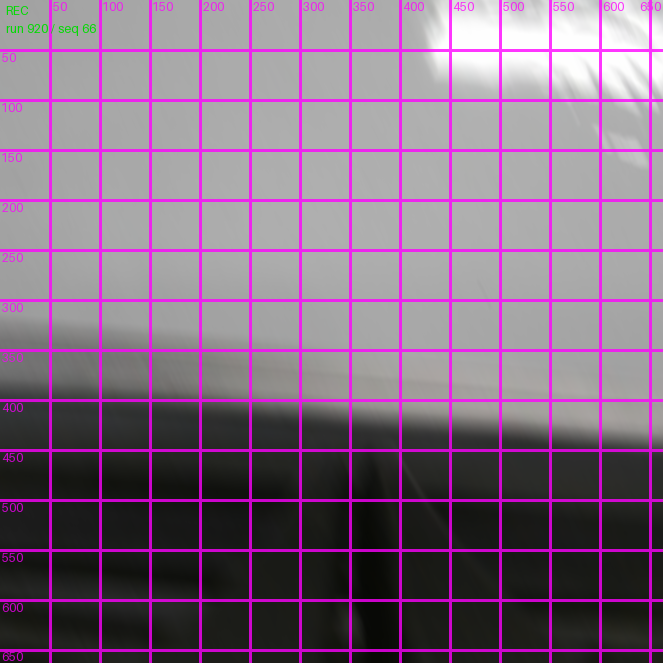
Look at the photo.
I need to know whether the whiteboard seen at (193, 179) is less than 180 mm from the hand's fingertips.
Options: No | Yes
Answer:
Yes
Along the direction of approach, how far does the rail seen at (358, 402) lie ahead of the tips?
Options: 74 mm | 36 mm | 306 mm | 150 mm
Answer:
74 mm
